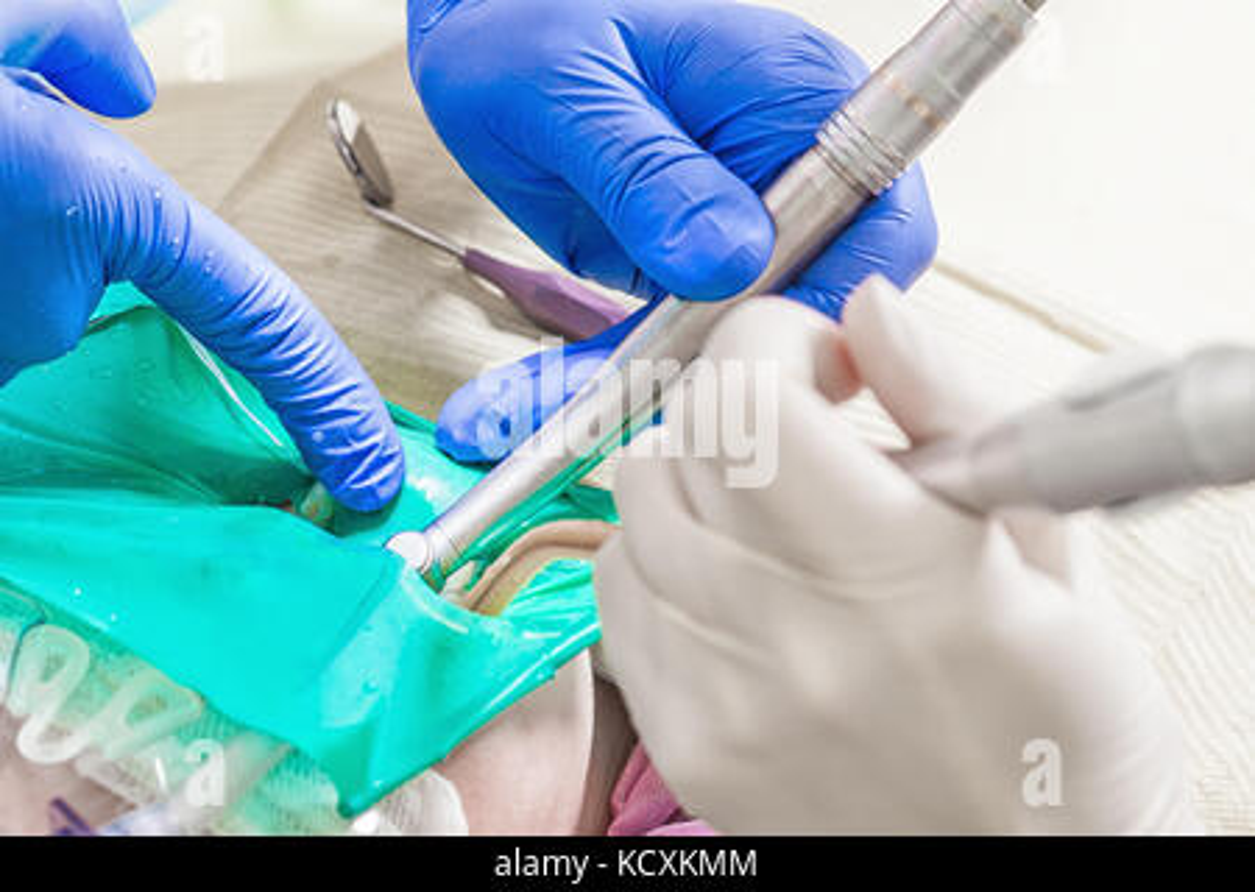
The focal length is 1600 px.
Going straight from the white latex glove seen at (x=871, y=623) to the surface at (x=612, y=717) covers 5.9 inches.
The white latex glove seen at (x=871, y=623) appears at a camera distance of 11.9 inches.
Given the surface at (x=612, y=717) and the surface at (x=1036, y=720), the farther one from the lens is the surface at (x=612, y=717).
